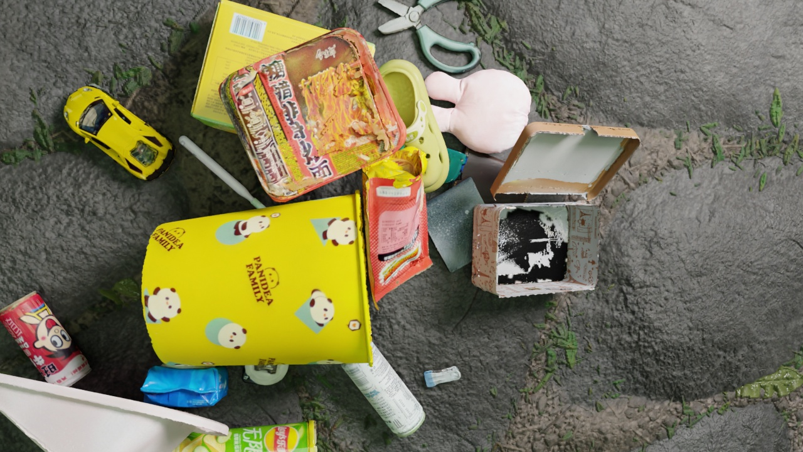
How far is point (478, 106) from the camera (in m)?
0.808
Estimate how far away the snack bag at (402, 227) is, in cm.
78.4
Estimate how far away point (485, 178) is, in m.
0.862
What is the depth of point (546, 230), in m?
0.755
